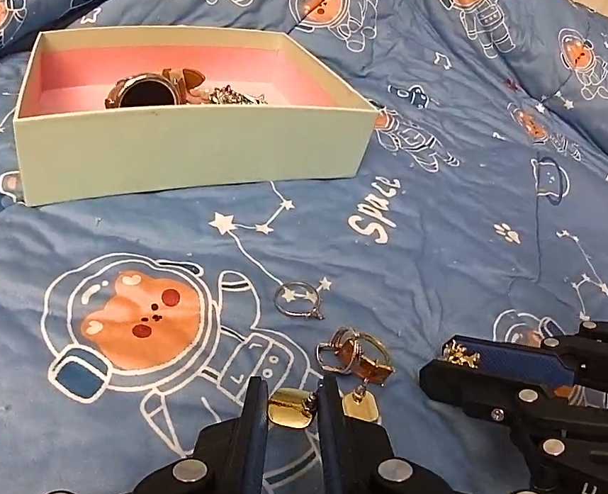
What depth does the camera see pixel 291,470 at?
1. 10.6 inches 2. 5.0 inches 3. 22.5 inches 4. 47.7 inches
2
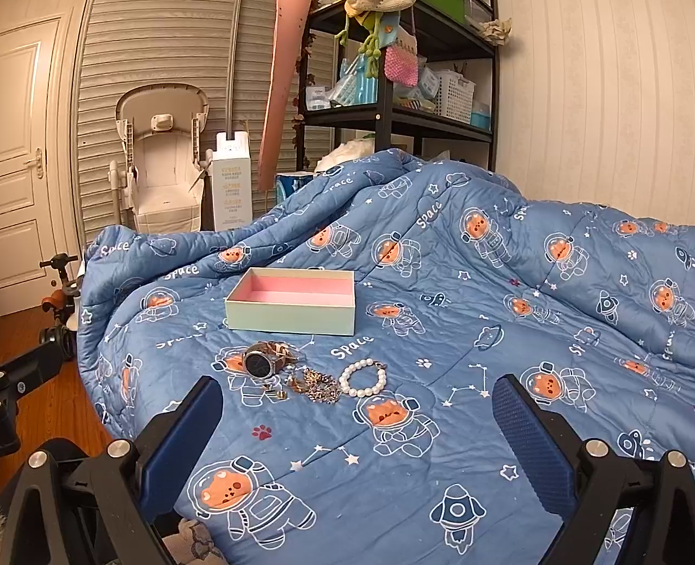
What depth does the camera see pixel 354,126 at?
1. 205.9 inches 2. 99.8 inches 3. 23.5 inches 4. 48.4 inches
4
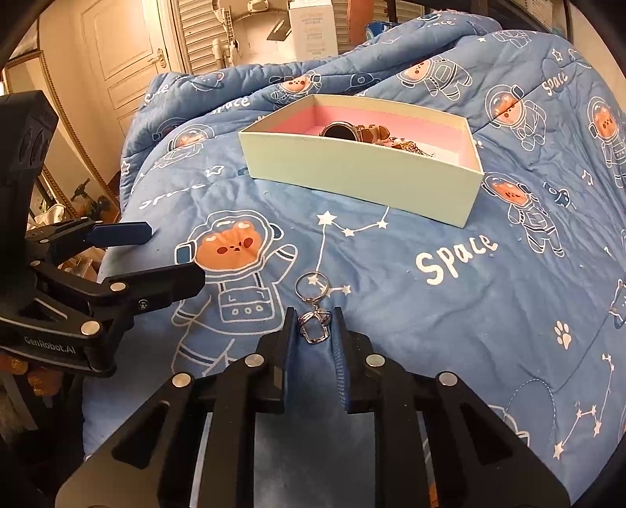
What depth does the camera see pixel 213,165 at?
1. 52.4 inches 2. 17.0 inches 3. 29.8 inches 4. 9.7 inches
4
